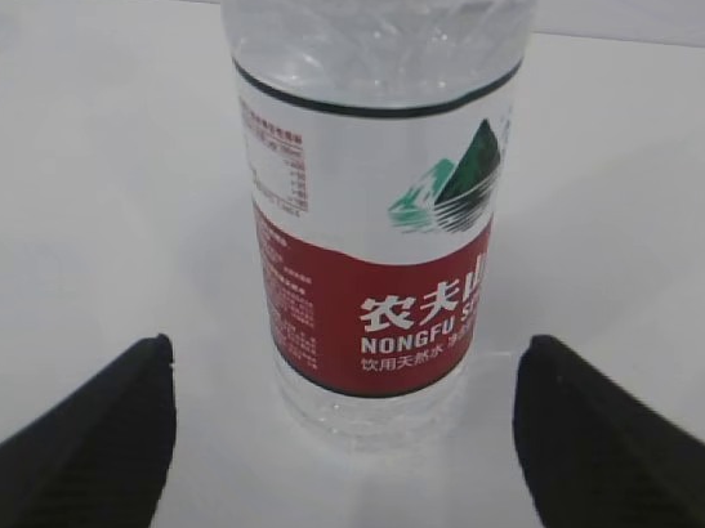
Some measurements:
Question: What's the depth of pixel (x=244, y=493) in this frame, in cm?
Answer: I'd say 19.4 cm.

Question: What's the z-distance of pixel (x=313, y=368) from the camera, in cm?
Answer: Maybe 17.3 cm.

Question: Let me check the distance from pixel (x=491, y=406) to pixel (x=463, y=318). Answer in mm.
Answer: Somewhere around 60 mm.

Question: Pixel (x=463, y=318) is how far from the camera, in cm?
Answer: Approximately 16.8 cm.

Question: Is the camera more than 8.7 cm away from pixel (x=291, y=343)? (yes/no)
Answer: yes

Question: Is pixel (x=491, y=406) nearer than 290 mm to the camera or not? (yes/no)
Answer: yes

